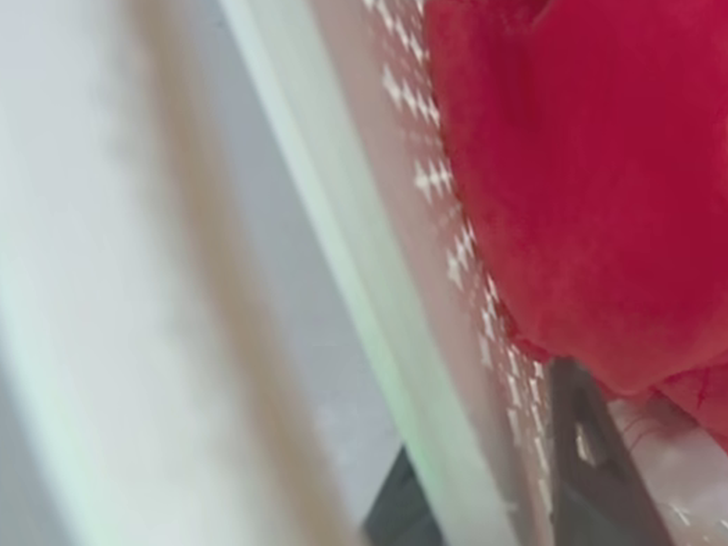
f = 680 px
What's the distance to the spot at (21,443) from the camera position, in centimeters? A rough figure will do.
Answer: about 27 centimeters
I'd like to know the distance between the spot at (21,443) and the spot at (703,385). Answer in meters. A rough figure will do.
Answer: about 0.24 meters
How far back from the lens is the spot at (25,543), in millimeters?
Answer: about 278 millimeters
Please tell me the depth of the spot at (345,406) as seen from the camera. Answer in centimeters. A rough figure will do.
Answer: about 22 centimeters
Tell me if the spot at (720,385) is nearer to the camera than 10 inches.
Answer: yes
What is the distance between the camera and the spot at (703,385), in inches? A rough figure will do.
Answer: about 6 inches
